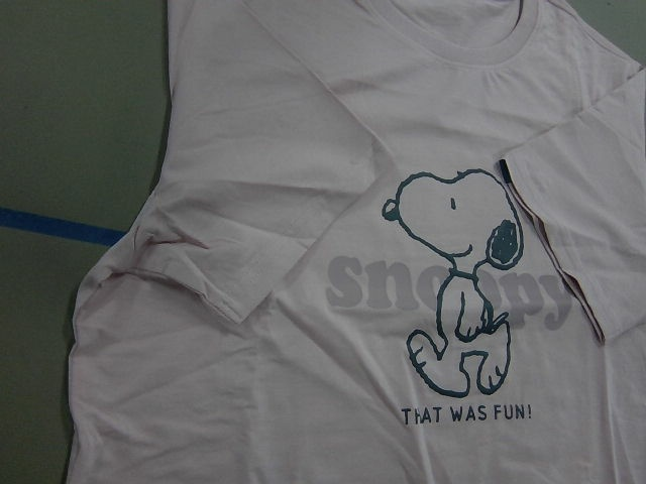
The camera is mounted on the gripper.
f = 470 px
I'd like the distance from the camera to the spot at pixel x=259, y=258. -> Its depth is about 29.5 cm.
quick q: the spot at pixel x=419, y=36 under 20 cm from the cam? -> no
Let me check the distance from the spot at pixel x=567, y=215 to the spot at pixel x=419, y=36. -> That's roughly 19.0 cm.
